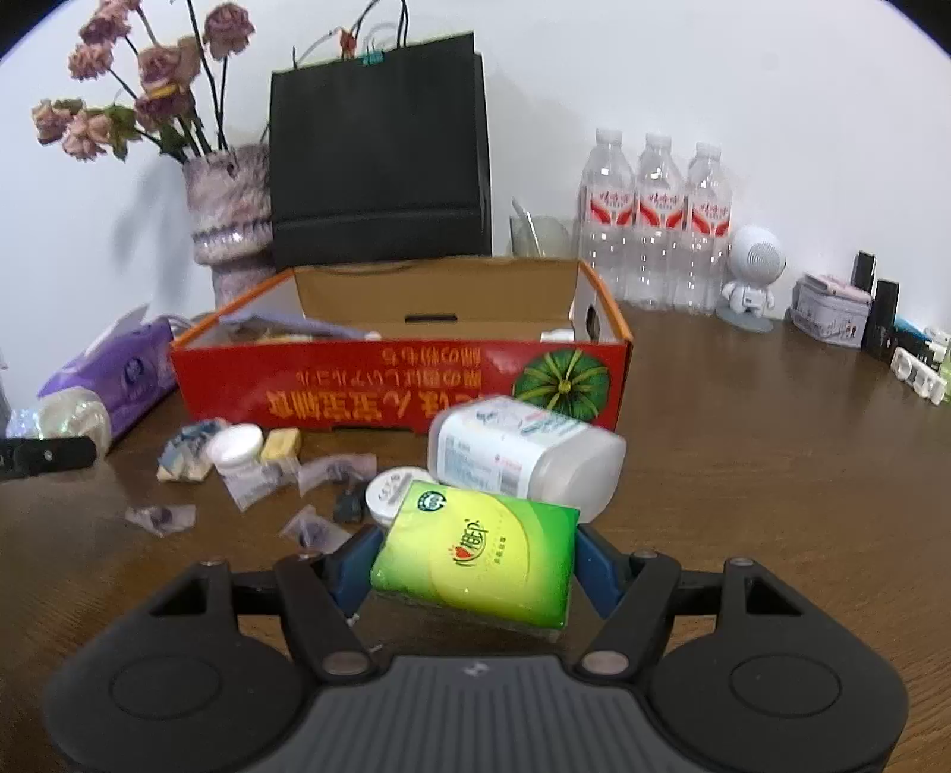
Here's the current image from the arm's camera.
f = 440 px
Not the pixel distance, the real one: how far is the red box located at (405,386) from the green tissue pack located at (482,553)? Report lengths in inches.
6.7 inches
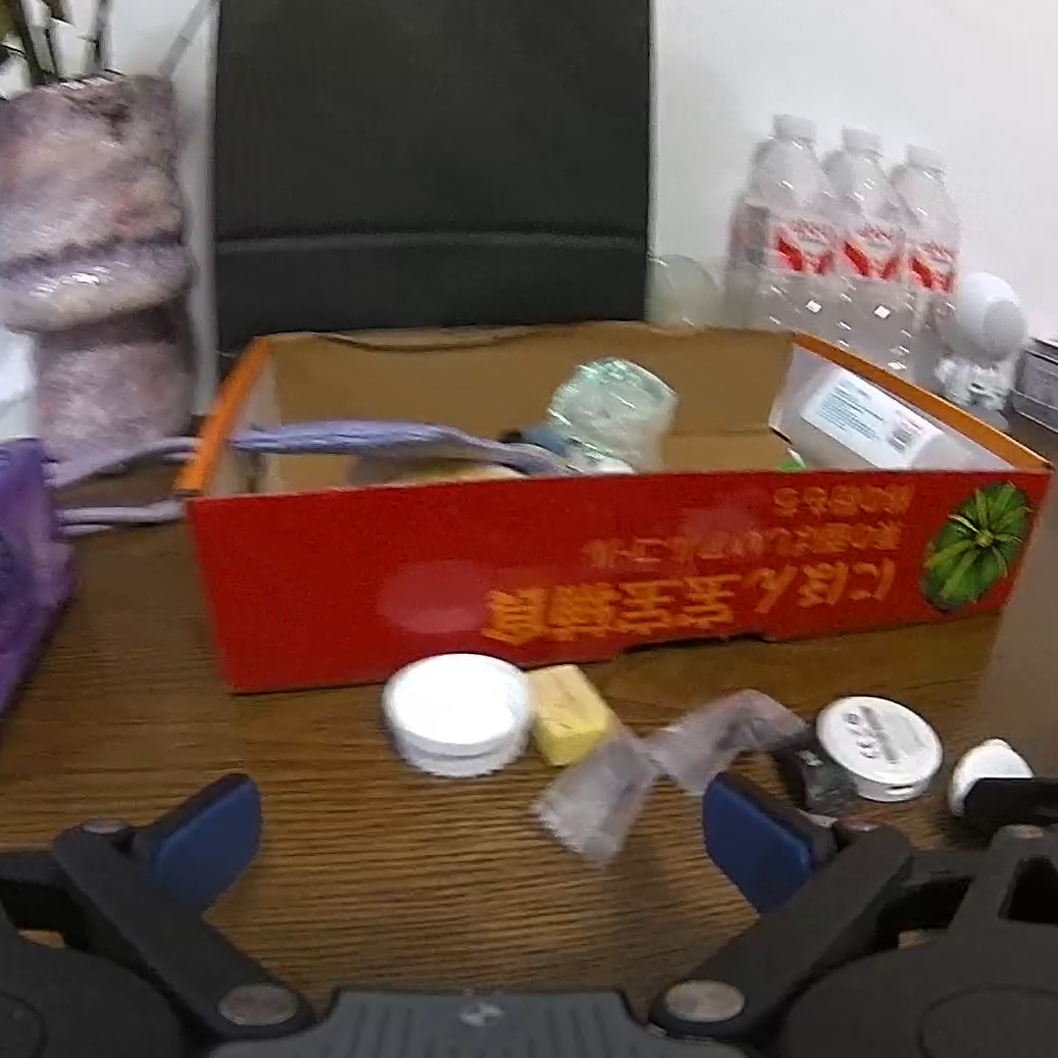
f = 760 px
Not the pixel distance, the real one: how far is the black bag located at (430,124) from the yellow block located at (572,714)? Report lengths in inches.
13.2 inches
